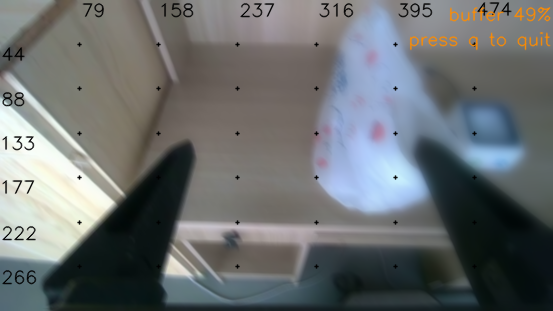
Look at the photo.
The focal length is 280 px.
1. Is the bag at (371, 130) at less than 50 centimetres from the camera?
Yes.
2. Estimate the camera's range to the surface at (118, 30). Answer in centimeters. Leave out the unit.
45.2
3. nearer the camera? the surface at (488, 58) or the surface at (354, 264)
surface at (488, 58)
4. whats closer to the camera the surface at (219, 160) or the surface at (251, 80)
surface at (219, 160)
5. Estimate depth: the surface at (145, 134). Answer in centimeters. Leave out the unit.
55.6
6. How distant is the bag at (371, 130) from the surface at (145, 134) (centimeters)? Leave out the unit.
41.5
